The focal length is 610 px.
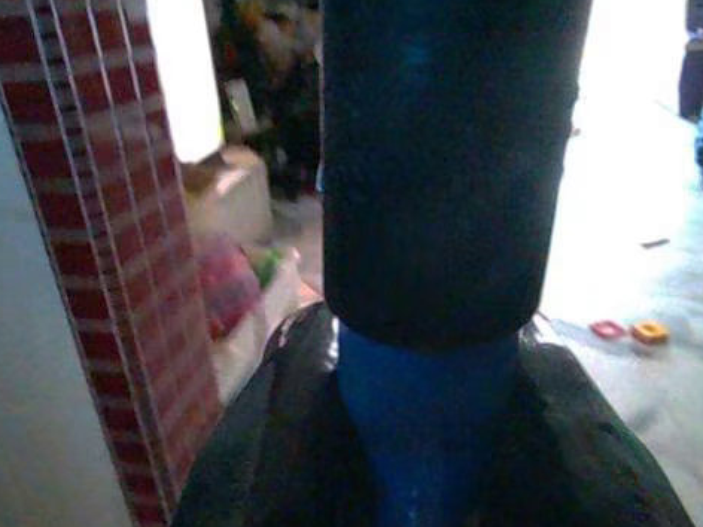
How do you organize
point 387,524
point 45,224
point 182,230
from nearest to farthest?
1. point 387,524
2. point 45,224
3. point 182,230

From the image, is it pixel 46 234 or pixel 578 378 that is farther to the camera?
pixel 46 234

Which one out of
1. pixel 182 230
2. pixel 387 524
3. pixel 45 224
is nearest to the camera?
pixel 387 524

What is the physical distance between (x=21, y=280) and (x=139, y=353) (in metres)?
0.14

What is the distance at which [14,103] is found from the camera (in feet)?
1.68

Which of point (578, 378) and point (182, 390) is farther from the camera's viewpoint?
point (182, 390)

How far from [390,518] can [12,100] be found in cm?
55.3

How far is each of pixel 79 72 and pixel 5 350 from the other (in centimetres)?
33.0

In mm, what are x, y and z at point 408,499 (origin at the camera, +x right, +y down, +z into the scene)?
(7, 28, 70)

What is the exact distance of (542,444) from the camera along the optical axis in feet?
0.21

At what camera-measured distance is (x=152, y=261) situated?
0.64 metres

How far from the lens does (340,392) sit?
70 millimetres

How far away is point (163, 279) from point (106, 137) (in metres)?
0.17

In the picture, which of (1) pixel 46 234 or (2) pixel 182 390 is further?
(2) pixel 182 390

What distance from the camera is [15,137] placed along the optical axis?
1.730 ft

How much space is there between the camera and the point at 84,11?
0.53 m

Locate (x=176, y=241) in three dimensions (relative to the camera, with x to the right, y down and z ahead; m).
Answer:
(-0.202, -0.025, 0.697)

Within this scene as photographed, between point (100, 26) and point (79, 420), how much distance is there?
418 mm

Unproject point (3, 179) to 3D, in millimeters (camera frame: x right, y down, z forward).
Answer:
(-317, -77, 552)

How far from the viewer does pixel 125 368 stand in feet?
2.01

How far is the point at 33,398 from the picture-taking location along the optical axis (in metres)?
0.68

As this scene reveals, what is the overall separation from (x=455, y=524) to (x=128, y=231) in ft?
1.90

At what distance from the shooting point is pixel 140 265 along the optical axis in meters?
0.62
